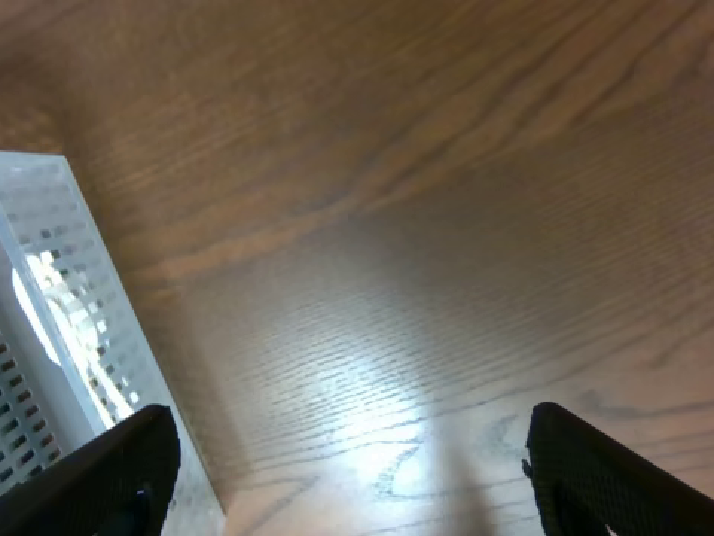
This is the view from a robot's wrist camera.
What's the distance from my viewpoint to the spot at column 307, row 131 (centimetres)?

I'd estimate 31.8 cm.

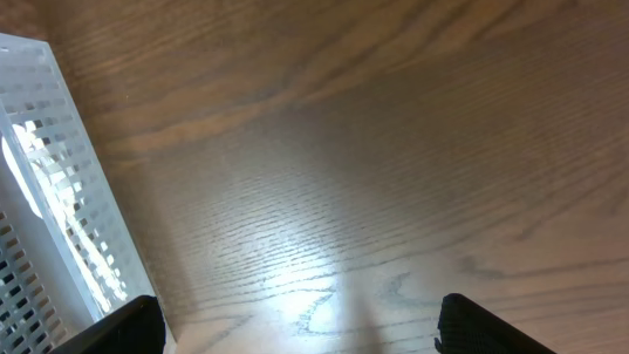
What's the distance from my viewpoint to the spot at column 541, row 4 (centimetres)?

I'd estimate 29.4 cm.

